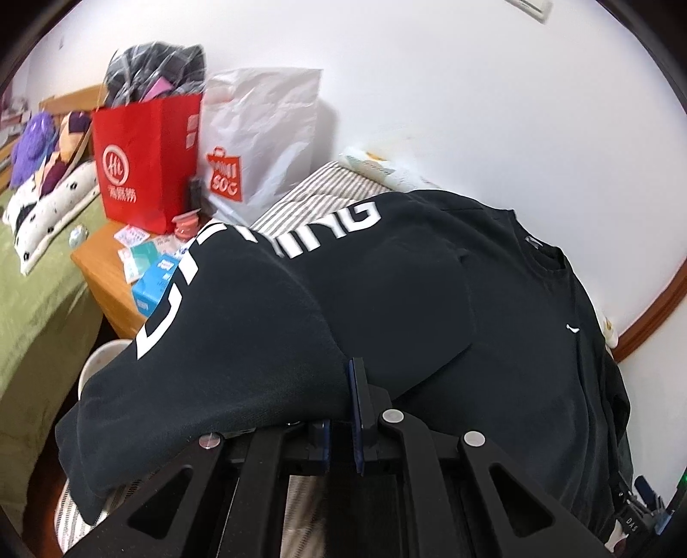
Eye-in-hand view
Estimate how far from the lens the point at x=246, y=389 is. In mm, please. 86 millimeters
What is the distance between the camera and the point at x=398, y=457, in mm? 66 millimeters
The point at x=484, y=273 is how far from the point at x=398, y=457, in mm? 349 millimeters
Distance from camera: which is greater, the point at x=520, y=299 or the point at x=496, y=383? The point at x=520, y=299
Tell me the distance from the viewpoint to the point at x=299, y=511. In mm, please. 122 millimeters
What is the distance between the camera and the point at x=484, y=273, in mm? 343 millimeters
